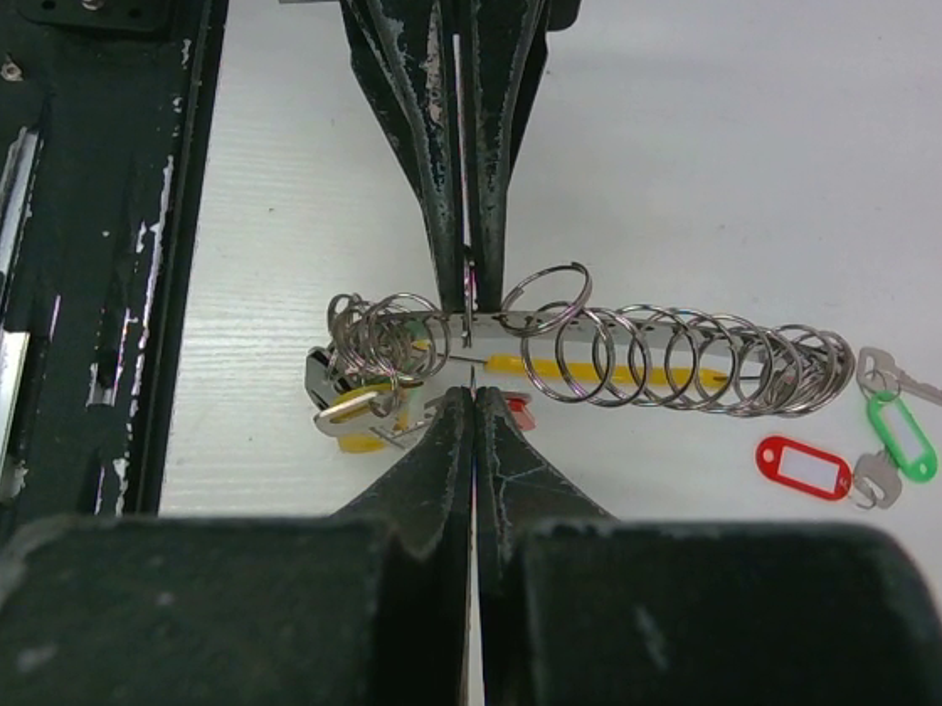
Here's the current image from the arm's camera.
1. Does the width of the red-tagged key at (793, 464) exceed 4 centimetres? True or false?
False
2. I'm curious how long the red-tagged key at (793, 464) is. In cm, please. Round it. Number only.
5
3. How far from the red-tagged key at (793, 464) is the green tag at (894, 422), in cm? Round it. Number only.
6
